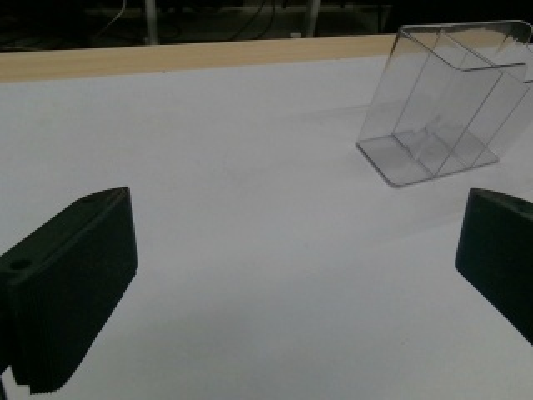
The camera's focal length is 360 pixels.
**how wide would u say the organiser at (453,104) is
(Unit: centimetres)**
I'd say 15.9 centimetres.

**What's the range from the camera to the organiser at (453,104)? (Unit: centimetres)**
It's 23.2 centimetres away.

